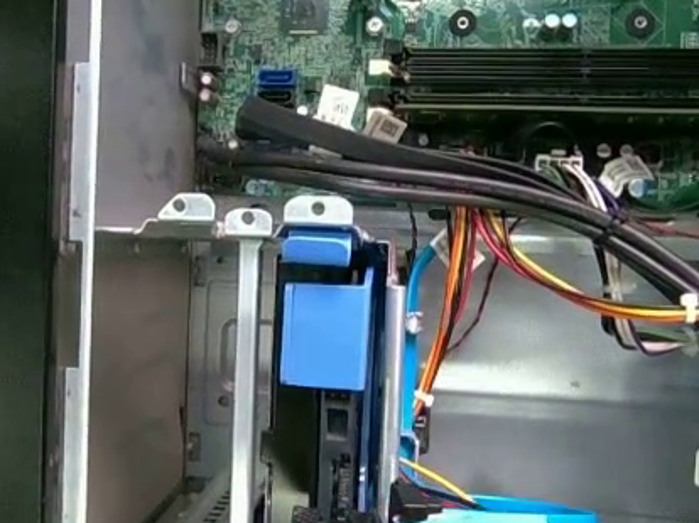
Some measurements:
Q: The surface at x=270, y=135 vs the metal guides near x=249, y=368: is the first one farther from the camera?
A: yes
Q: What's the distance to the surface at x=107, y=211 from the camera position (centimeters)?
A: I'd estimate 22.7cm.
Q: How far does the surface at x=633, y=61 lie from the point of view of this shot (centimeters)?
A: 29.1cm or so.
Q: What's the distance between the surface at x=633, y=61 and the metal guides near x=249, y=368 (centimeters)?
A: It comes to 21.9cm.
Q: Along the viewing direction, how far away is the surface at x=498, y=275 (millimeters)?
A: Around 319mm.
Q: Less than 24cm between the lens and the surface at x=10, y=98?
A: yes
